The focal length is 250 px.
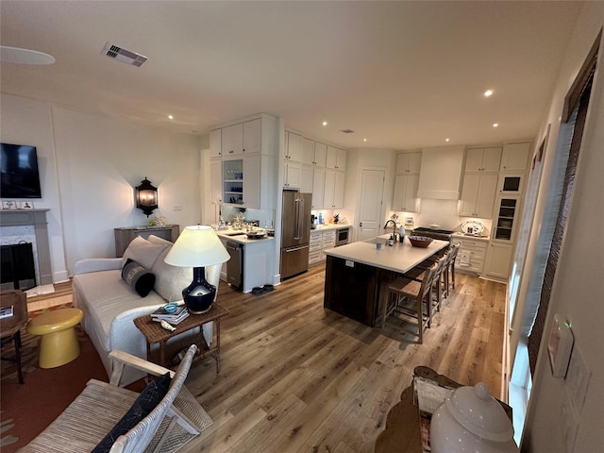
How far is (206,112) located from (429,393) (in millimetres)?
4250

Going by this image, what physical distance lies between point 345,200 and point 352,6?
5.12 metres

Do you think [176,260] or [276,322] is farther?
[276,322]

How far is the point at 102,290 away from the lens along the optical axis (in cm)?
265

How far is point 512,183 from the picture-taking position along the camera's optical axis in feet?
15.6

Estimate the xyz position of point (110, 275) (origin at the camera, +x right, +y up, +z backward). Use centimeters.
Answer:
(-238, -61, -308)

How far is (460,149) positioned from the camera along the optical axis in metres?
5.25

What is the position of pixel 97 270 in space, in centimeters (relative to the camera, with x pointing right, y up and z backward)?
(-268, -58, -324)

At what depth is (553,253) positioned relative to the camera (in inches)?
54.0

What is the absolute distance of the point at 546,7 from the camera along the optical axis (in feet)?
4.85

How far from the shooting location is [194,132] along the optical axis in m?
5.35

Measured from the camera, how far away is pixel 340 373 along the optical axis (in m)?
2.33

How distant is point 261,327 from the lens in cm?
303

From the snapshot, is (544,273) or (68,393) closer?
(544,273)

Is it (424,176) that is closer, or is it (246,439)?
(246,439)

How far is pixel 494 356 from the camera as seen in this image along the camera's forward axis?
2.64 m

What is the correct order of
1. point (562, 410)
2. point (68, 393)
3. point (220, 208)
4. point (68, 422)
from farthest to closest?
point (220, 208) > point (68, 393) > point (68, 422) > point (562, 410)

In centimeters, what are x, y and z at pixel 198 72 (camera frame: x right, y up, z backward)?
(-105, 157, -252)

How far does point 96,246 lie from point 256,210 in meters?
3.03

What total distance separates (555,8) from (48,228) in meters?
6.25

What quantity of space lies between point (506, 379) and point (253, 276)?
3.24 metres

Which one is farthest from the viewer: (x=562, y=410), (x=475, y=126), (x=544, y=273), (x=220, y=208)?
(x=220, y=208)

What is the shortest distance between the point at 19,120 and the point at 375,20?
4.97 metres
